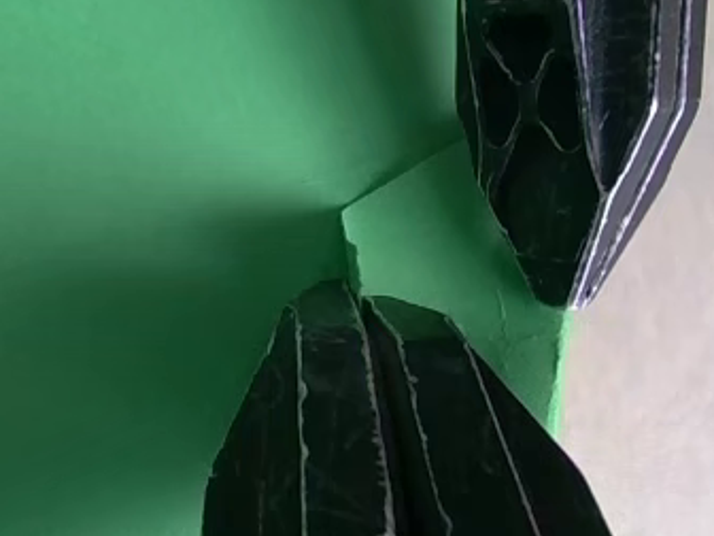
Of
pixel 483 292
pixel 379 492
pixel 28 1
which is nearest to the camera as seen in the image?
pixel 379 492

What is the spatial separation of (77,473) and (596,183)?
0.07 meters

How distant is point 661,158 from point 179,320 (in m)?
0.06

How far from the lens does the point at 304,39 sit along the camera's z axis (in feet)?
0.36

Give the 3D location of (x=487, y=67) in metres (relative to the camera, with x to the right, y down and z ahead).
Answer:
(0.016, -0.024, 0.101)

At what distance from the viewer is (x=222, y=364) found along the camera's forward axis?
0.10 metres

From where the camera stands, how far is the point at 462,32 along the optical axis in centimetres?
10.4

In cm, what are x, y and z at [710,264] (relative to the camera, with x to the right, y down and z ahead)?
(6.7, -0.1, 16.1)

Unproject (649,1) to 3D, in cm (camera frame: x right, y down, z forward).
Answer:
(3.3, -3.0, 9.3)

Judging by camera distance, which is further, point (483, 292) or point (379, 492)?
point (483, 292)

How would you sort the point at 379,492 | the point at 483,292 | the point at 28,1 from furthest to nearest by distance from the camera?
the point at 483,292, the point at 28,1, the point at 379,492

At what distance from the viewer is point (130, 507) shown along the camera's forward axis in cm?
8.7

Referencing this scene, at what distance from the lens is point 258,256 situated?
10.1 centimetres

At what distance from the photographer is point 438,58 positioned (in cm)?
12.2

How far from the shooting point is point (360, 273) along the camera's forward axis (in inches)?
4.27

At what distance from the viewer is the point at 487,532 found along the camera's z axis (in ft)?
0.20

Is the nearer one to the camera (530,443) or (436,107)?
(530,443)

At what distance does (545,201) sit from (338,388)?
44mm

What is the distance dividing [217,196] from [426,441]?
0.04 metres

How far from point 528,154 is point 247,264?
37 mm

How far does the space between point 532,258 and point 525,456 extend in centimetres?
4.2

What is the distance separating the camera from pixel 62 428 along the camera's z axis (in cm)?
8.4

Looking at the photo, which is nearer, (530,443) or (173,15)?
(530,443)
